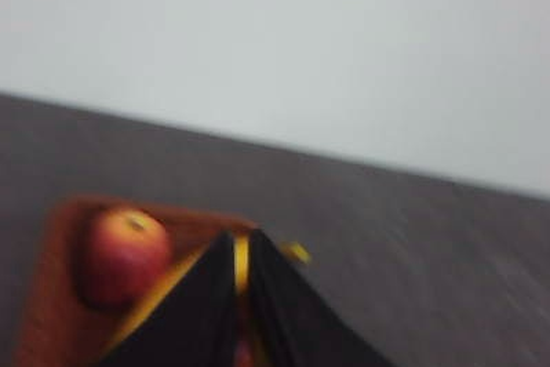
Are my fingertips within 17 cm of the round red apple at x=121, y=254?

no

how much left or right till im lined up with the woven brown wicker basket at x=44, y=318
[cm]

13.3 cm to the left

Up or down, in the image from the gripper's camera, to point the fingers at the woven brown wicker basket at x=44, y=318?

down

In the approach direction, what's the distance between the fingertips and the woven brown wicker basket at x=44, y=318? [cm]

roughly 23.9 cm

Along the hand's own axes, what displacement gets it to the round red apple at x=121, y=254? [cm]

9.2 cm to the left, then 20.6 cm down, then 29.8 cm forward

